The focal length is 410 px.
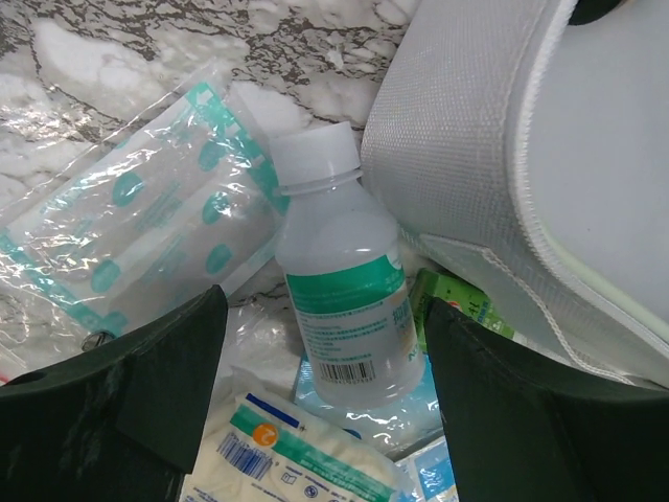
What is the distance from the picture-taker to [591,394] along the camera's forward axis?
0.063 metres

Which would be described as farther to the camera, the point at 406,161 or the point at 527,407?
the point at 406,161

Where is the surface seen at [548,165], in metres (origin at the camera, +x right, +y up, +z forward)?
(0.103, 0.044, 0.198)

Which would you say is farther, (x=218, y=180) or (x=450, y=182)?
(x=218, y=180)

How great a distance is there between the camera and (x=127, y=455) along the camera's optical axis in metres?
0.081

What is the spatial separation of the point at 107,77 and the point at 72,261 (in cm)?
6.3

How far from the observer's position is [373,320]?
138 millimetres

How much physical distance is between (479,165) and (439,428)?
0.152 m

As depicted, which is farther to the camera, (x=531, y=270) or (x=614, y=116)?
(x=614, y=116)

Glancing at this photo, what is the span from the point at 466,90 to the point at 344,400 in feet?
0.357

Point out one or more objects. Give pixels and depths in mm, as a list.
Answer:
- medicine kit (470, 137): 101 mm
- white bottle (340, 283): 134 mm

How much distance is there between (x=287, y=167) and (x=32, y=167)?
8.4 centimetres

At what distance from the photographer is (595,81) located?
204mm

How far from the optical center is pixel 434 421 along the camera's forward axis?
205mm

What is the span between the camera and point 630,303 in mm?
116

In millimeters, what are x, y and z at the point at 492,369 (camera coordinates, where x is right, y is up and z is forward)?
(32, -23, 83)

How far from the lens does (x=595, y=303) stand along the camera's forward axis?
0.108 metres

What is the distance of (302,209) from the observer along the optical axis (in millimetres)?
139
